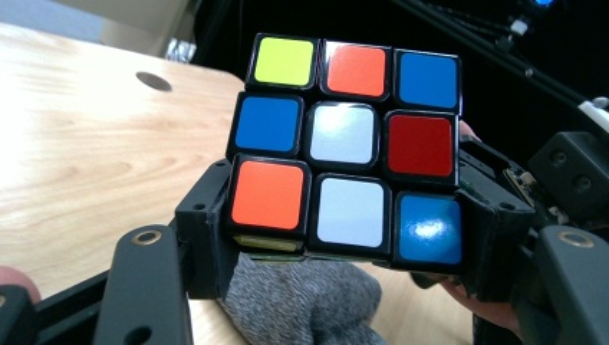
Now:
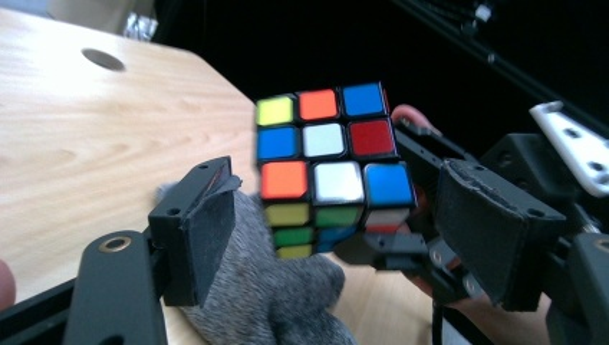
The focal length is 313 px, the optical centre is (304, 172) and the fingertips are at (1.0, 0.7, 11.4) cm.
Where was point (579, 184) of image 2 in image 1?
out of view
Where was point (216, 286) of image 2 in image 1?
[260, 292]
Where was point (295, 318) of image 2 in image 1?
[333, 328]
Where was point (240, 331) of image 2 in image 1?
[284, 335]
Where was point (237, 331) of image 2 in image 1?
[281, 335]
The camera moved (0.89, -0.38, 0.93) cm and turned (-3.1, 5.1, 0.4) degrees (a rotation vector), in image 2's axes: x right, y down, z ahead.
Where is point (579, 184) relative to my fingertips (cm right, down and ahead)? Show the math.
Match in image 1: out of view, so can't triangulate
Depth: about 15.7 cm
Right of the camera: about 14.0 cm
Down from the camera: about 0.6 cm
From the fingertips = (right, down, depth) - fingertips = (14.0, 0.6, 15.7) - (1.0, 0.7, 11.4) = (13.0, -0.1, 4.3) cm
Between the fingers? no
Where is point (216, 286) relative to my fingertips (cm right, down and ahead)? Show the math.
Match in image 1: (260, 292)
Lens distortion: small
Without the rotation = (260, 292) rotated by (3.1, -5.1, -0.4) degrees = (233, 275)
Disparity in x = 233 - 216 = 17 px
Pixels from centre = 233 - 304 = -71 px
Depth = (focal length * move right - pixels from centre * move ahead) / disparity = (313 * 0.89 - (-71) * 0.93) / 17 = (278.57 - (-66.03)) / 17 = 344.6 / 17 = 20.3 cm
Right of the camera = (x - centre x) * depth / focal length = (216 - 304) * 20.3 / 313 = -5.7 cm
Down from the camera = (y - centre y) * depth / focal length = (286 - 172) * 20.3 / 313 = 7.4 cm
From the fingertips = (right, down, depth) - fingertips = (-5.7, 7.4, 20.3) - (1.0, 0.7, 11.4) = (-6.7, 6.7, 8.9) cm
Between the fingers? no
